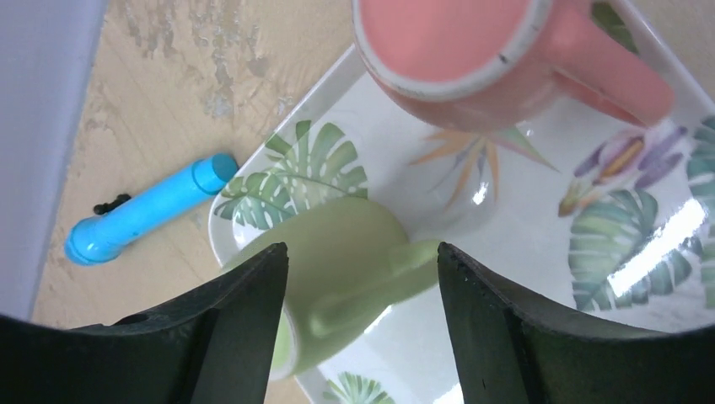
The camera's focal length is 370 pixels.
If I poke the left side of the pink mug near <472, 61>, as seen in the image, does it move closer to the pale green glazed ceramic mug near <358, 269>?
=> No.
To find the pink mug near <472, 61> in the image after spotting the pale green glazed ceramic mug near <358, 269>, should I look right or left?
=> Right.
